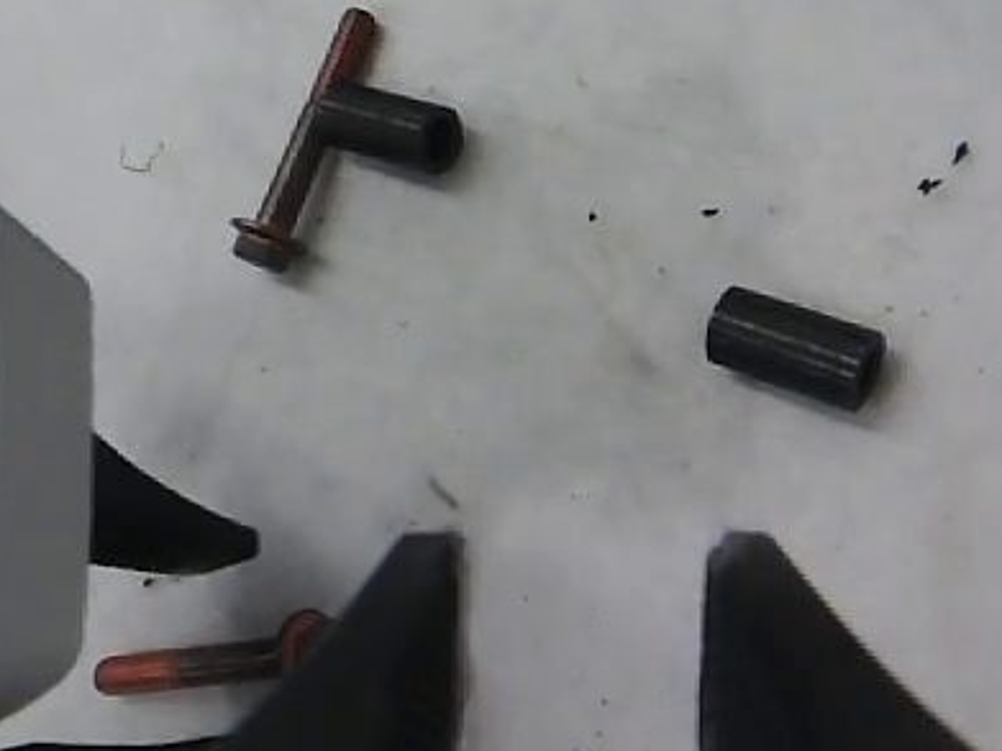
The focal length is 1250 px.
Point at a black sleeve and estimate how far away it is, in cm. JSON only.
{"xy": [795, 347], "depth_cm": 26.0}
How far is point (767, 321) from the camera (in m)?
0.264
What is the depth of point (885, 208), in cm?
27.5
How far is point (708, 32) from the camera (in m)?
0.303
